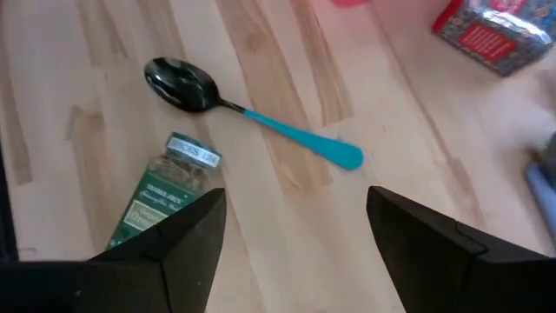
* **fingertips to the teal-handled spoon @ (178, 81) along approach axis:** 14.5 centimeters
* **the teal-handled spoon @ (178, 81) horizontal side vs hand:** left
